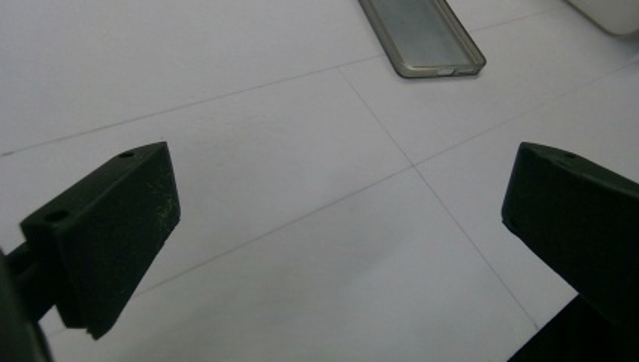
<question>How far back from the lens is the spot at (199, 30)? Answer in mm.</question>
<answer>227 millimeters</answer>
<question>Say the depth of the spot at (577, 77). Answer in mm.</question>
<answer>294 millimeters</answer>
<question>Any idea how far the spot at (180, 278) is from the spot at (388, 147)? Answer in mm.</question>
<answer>140 millimeters</answer>
